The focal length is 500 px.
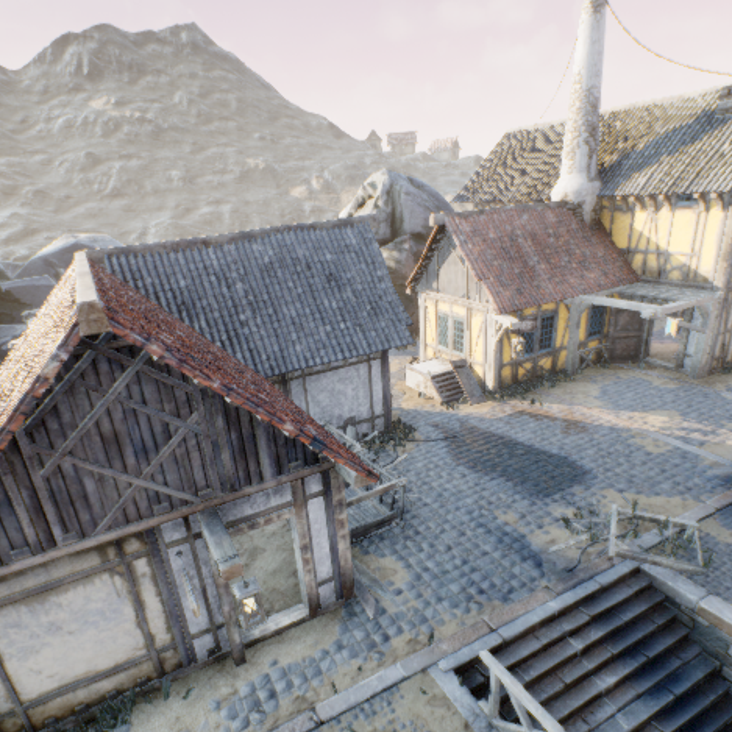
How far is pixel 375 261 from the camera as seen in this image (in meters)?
14.1

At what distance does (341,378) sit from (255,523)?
6758mm

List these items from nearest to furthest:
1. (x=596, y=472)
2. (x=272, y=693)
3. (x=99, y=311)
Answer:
(x=99, y=311) < (x=272, y=693) < (x=596, y=472)

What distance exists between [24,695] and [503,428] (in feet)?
41.1

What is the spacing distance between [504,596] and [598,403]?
368 inches

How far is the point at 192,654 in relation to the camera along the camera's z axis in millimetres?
7391

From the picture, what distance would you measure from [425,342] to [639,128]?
10999 mm

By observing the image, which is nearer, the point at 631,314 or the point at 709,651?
the point at 709,651

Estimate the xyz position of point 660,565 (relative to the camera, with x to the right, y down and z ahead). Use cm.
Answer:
(536, 367, 911)

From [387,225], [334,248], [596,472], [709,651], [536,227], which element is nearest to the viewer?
[709,651]

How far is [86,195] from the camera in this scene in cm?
6294

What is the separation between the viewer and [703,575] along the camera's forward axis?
348 inches

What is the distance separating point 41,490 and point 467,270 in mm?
14203

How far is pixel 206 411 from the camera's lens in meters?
6.33

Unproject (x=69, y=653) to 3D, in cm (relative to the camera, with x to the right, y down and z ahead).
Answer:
(-414, 401, 645)

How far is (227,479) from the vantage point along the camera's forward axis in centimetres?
669

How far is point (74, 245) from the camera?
29.5 m

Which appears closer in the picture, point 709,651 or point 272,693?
point 272,693

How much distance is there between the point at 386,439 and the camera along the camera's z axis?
14.5 meters

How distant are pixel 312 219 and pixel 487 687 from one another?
6448cm

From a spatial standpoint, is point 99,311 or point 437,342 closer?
point 99,311

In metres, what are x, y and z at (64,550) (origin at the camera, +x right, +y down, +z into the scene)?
(-3.72, 2.28, 5.81)

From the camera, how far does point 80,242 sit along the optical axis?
1171 inches
